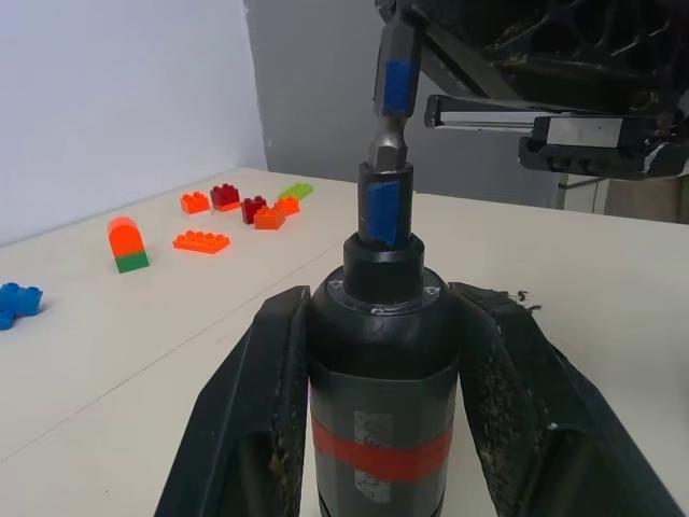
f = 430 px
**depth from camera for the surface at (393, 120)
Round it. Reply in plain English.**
8 centimetres or so.

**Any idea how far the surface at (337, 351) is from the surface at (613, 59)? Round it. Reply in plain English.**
That's roughly 7 centimetres.

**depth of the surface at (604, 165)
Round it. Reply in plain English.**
Around 10 centimetres.

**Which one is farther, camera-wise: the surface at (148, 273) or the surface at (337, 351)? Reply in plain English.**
The surface at (148, 273) sits farther back.

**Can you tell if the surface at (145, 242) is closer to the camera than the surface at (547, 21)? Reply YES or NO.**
NO

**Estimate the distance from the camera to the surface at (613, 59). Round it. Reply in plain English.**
Roughly 8 centimetres from the viewpoint.

